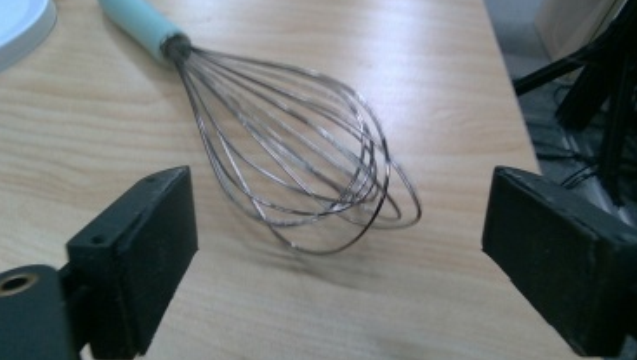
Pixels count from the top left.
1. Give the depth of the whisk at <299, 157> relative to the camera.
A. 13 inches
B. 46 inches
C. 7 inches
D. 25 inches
C
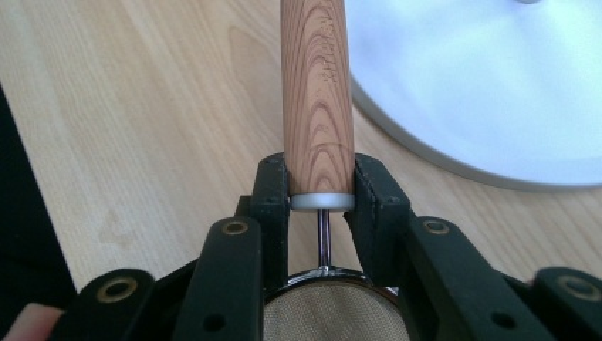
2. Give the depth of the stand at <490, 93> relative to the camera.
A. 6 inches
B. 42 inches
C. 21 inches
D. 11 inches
A
